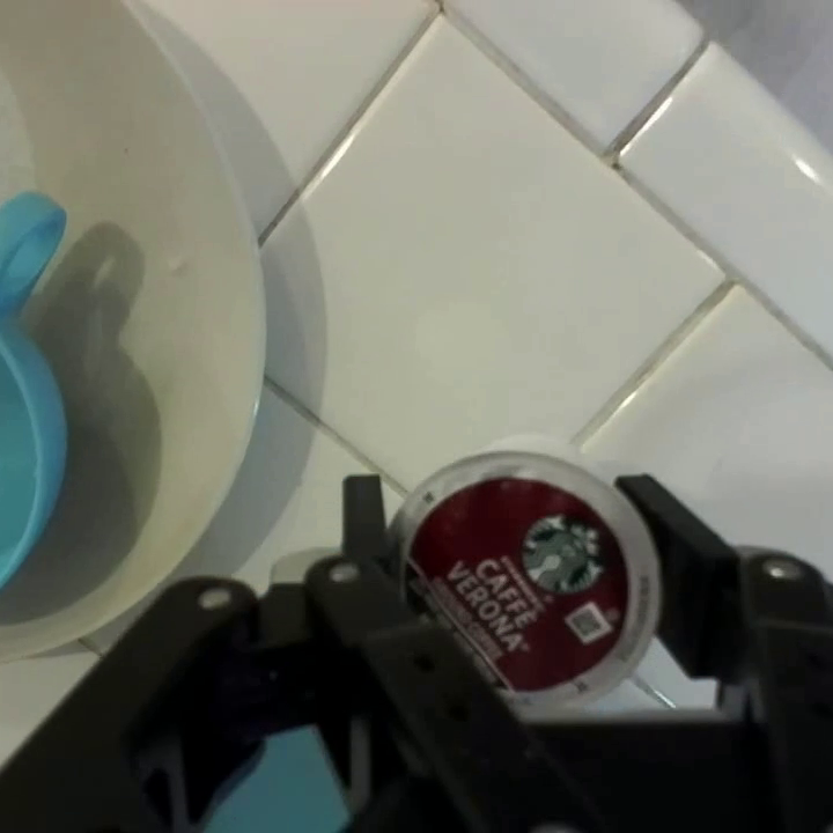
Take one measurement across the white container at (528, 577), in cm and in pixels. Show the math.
Physical size ≈ 5.0 cm
Edge pixels: (449, 467), (631, 675)
Size in pixels = √((631 − 449)² + (675 − 467)²) = 276 px
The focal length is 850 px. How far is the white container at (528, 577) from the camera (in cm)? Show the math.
Depth = focal length × physical size / size in pixels = 850 × 5.0 / 276 = 15.4 cm
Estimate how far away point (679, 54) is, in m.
0.226
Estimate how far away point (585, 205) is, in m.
0.238
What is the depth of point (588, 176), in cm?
23.6
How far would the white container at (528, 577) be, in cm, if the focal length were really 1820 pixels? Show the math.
Depth = focal length × physical size / size in pixels = 1820 × 5.0 / 276 = 33.0 cm
